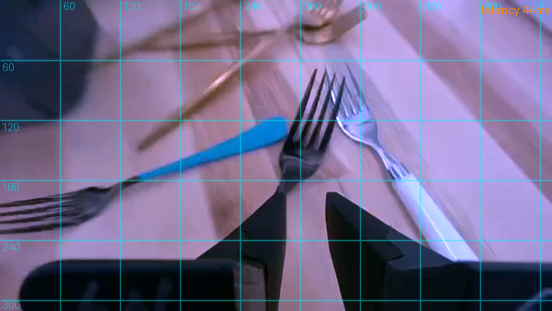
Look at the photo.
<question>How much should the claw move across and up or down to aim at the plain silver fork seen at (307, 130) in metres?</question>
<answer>Needs 0.007 metres to the right and 0.008 metres up to point at the plain silver fork seen at (307, 130).</answer>
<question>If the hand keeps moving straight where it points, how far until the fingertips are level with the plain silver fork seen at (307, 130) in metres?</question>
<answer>The plain silver fork seen at (307, 130): 0.081 metres.</answer>
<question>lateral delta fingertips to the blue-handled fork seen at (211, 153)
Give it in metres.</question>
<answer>Estimate: 0.054 metres to the left.</answer>
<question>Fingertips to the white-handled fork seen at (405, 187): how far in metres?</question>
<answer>0.073 metres, roughly.</answer>
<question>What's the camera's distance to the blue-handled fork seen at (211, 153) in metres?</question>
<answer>Approximately 0.179 metres.</answer>
